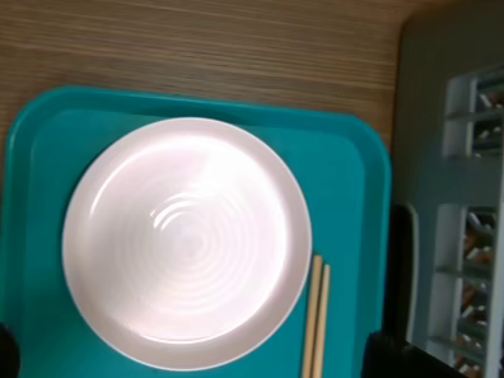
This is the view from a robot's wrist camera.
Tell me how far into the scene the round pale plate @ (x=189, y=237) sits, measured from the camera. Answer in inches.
Roughly 12.5 inches
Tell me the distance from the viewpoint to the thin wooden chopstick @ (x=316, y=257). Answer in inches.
Roughly 13.4 inches
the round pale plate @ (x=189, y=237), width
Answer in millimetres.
Roughly 185 millimetres
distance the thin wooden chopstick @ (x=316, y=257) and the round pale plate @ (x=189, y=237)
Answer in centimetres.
Roughly 10.9 centimetres
